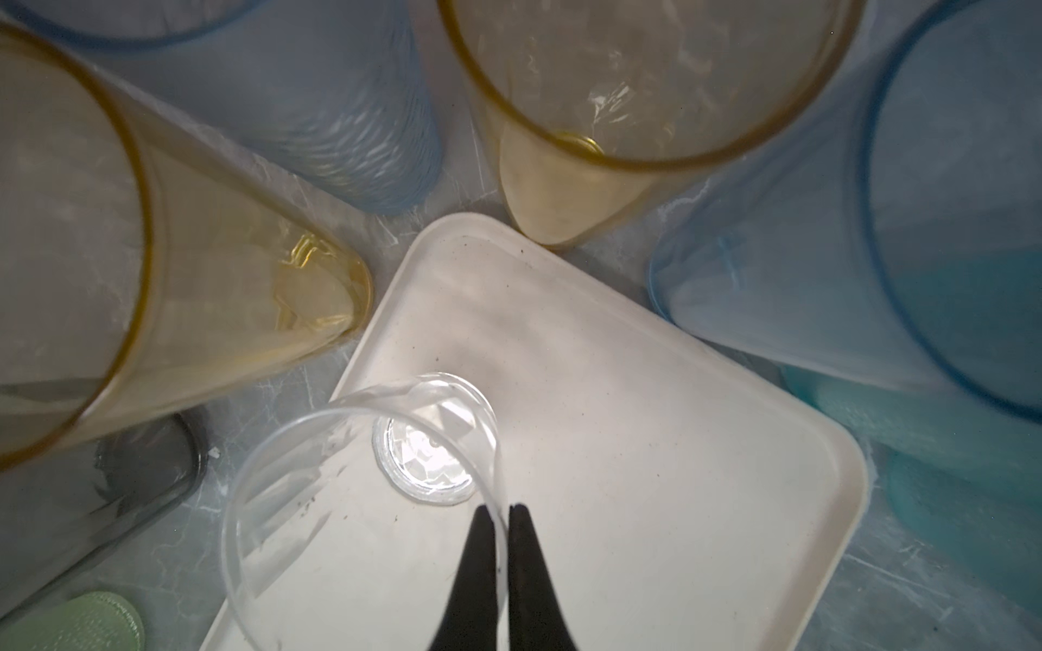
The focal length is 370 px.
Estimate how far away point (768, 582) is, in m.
0.200
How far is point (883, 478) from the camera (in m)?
0.203
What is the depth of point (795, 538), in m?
0.200
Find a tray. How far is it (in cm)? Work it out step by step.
Pixel: (692, 489)
Opposite edges: (366, 332), (817, 600)
Size in the image = √((817 - 366)² + (600 - 332)²) = 525 px
Actual size ≈ 27.1 cm
Depth = focal length · actual size / size in the image = 370 · 27.1 / 525 = 19.1 cm
